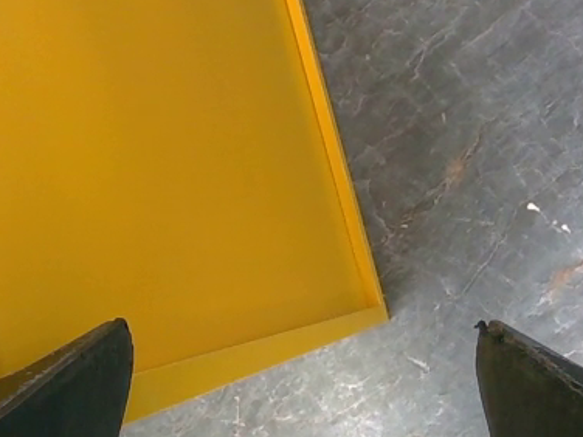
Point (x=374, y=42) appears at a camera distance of 17.4 in.
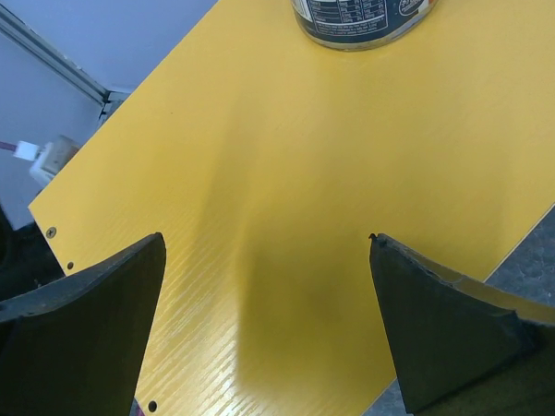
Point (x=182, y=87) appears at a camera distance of 9.2 in.
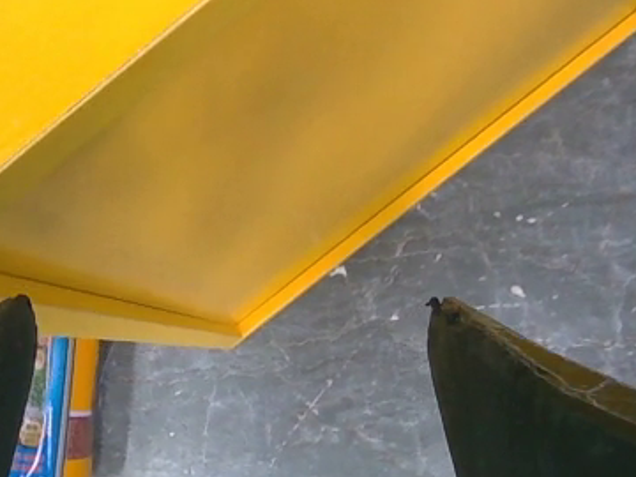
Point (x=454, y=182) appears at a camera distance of 18.1 in.
